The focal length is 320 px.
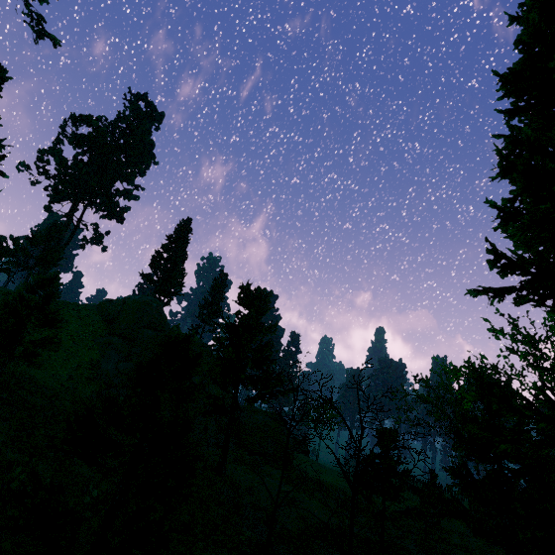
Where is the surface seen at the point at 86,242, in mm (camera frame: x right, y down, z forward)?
(-28775, -5158, 47835)

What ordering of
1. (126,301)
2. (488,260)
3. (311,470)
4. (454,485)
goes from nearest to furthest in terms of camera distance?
(488,260), (454,485), (126,301), (311,470)

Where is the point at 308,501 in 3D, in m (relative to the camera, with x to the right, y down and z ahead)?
(2.19, 16.01, 21.93)

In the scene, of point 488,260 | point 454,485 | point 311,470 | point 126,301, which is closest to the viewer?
point 488,260

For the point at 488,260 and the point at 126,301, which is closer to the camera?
the point at 488,260

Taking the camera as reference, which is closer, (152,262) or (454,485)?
(454,485)

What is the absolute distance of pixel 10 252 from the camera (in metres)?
37.4

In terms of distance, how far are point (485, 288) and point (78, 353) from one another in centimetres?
2879

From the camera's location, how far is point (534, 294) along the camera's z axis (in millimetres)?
9403

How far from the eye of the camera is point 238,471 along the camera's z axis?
843 inches

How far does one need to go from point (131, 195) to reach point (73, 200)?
8543 mm

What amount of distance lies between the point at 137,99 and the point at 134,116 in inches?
264

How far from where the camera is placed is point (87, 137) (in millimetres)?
47456

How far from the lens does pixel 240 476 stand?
66.3 ft

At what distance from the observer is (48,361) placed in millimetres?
24284

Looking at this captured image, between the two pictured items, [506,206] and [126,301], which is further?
[126,301]

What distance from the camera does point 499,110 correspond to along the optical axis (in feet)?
43.4

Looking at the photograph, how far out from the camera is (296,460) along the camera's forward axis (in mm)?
42991

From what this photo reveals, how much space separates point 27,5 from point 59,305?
81.0ft

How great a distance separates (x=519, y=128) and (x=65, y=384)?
30218 millimetres

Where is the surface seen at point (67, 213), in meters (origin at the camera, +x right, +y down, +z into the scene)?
(-30.61, -9.18, 46.49)

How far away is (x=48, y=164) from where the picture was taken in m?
43.2

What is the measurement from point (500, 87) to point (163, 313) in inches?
1175
